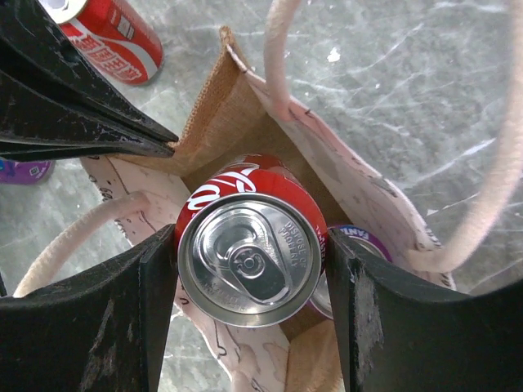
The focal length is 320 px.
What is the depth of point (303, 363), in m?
0.23
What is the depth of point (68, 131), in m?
0.12
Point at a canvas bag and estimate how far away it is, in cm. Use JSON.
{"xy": [231, 124], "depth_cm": 23.4}
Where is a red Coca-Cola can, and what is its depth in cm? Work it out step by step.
Location: (251, 229)
Endpoints: (199, 187), (301, 307)
Apparent size = √((301 − 199)² + (307 − 187)²) = 157 px
True size ≈ 6.1 cm
Depth = focal length × true size / apparent size = 320 × 6.1 / 157 = 12.4 cm
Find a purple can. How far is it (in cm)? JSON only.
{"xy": [15, 173], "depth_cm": 31.9}
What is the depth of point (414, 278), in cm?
8.6
